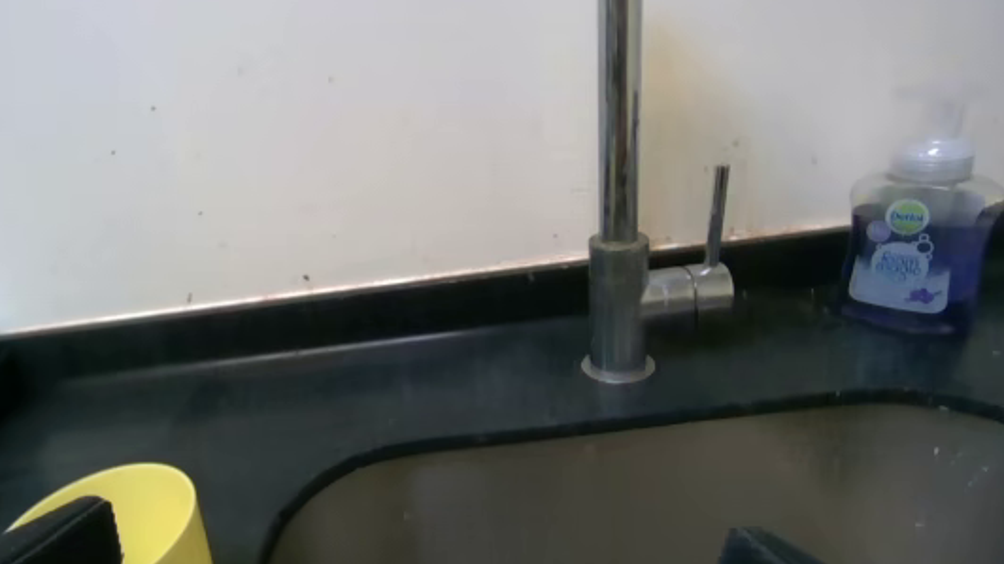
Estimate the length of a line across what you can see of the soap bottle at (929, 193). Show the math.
Real size ~ 16.2 cm
Opposite edges: (892, 327), (957, 94)
Size in the image = sqrt((957 - 892)**2 + (327 - 94)**2) = 242 px
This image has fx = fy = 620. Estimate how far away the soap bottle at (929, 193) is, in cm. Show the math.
Depth = focal length * real size / size in the image = 620 * 16.2 / 242 = 41.5 cm
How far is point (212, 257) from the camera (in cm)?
51.0
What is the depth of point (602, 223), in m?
0.39
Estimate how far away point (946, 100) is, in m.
0.43
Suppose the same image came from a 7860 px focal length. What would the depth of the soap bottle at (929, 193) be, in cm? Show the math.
Depth = focal length * real size / size in the image = 7860 * 16.2 / 242 = 526.2 cm
